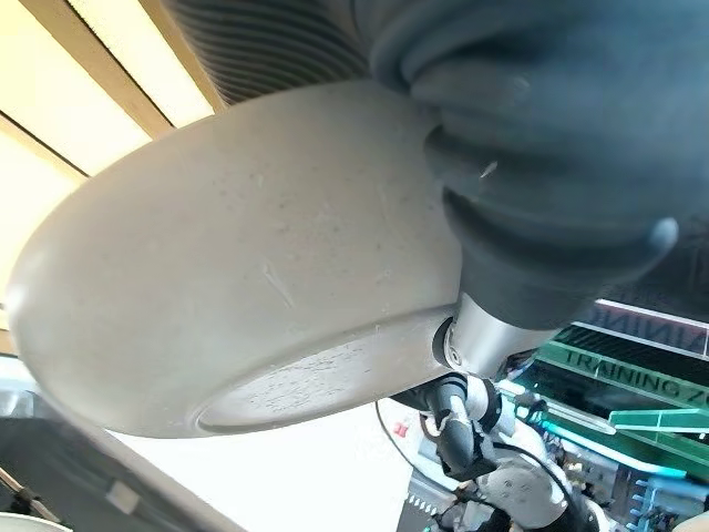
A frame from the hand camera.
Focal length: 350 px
Input: Say which is more distant from the camera: the point at (x=126, y=309) or the point at (x=630, y=188).
Output: point at (x=126, y=309)
Input: How far is the point at (x=635, y=276) from where the picture was taken (cm)?
Output: 7.3
Input: How far from the camera would you say the point at (x=500, y=282) is (cm)?
Output: 9.0
Input: The point at (x=227, y=172) — depth (cm)?
Output: 7.8
Input: Tell me the distance from the viewpoint to the point at (x=257, y=384). (Unit: cm)
Output: 13.0
